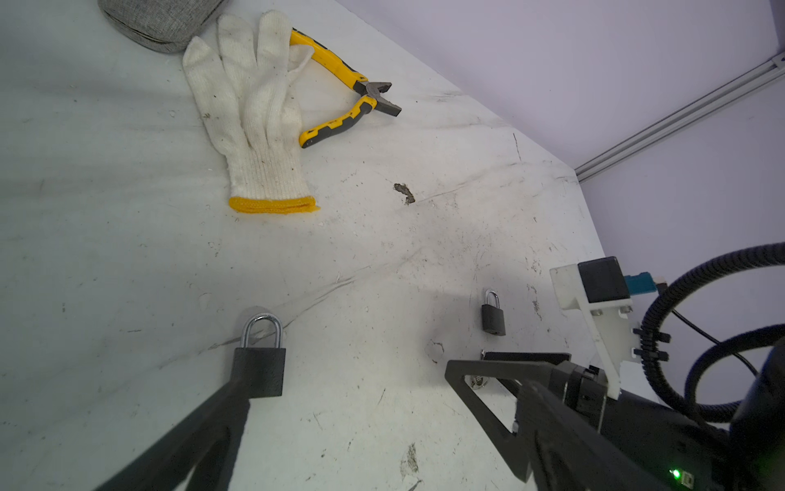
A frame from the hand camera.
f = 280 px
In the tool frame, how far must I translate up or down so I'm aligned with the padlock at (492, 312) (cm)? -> Down by 12.8 centimetres.
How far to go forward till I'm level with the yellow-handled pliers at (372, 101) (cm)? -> Around 30.7 centimetres.
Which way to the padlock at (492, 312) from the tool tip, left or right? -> Right.
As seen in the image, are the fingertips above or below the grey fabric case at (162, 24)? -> Below.
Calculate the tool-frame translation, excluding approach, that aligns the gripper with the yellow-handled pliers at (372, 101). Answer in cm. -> Left by 1.2 centimetres, then up by 8.0 centimetres.
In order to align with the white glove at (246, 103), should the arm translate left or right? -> Left.
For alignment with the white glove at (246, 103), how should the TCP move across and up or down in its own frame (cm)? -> Left by 11.7 centimetres, then up by 8.1 centimetres.
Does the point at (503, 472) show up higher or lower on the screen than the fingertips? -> Lower.
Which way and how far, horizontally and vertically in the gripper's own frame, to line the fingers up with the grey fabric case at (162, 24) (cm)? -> Left by 16.6 centimetres, then up by 13.1 centimetres.
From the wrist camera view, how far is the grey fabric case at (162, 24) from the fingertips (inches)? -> Around 11.3 inches.
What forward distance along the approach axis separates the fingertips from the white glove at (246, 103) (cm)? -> Around 20.3 centimetres.
